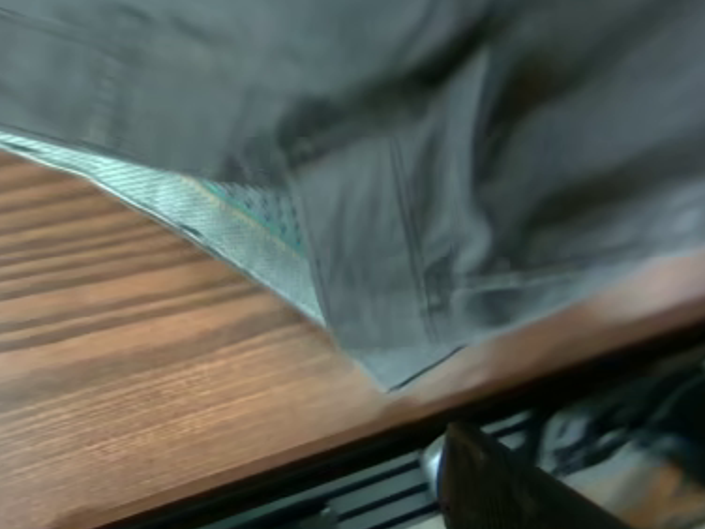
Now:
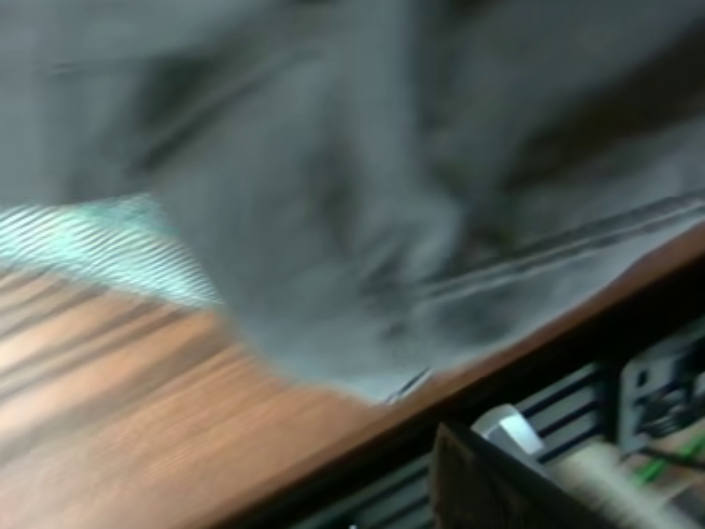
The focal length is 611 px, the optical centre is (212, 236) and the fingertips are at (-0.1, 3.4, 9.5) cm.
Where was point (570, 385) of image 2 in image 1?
[507, 428]
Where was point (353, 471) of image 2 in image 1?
[332, 465]
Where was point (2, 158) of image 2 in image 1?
[188, 137]
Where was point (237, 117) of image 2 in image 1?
[355, 148]
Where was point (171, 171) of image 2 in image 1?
[305, 173]
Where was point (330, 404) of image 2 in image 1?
[330, 401]
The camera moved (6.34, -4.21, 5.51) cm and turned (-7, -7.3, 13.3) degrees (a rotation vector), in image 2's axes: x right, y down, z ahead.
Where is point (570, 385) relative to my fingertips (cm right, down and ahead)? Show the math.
Match in image 1: (507, 428)
Lens distortion: small
With the camera's turn undone = (507, 428) rotated by (7, 7.3, -13.3) degrees = (631, 276)
Parallax in y = 276 - 385 = -109 px
Pixels from centre = 276 - 236 = 40 px
Depth = (focal length × move down - pixels from centre × move ahead) / parallax = (611 × (-4.21) - 40 × 5.51) / (-109) = (-2572.31 - 220.4) / (-109) = -2792.71 / (-109) = 25.6 cm
Right of the camera ≈ 15.2 cm
Down from the camera ≈ 6.3 cm
From the fingertips = (right, down, depth) - fingertips = (15.2, 6.3, 25.6) - (-0.1, 3.4, 9.5) = (15.3, 2.9, 16.1) cm
Is that point where the fingertips would close? no
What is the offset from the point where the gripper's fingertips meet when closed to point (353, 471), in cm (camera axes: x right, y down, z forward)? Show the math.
Match in image 1: (332, 465)
Lens distortion: small
With the camera's turn undone = (332, 465) rotated by (7, 7.3, -13.3) degrees = (451, 348)
Parallax in y = 348 - 471 = -123 px
Pixels from centre = 348 - 236 = 112 px
Depth = (focal length × move down - pixels from centre × move ahead) / parallax = (611 × (-4.21) - 112 × 5.51) / (-123) = (-2572.31 - 617.12) / (-123) = -3189.43 / (-123) = 25.9 cm
Right of the camera = (x - centre x) × depth / focal length = (353 - 212) × 25.9 / 611 = 6.0 cm
Down from the camera = (y - centre y) × depth / focal length = (471 - 236) × 25.9 / 611 = 10.0 cm
From the fingertips = (right, down, depth) - fingertips = (6.0, 10.0, 25.9) - (-0.1, 3.4, 9.5) = (6.1, 6.6, 16.4) cm
Is that point where the fingertips would close? no
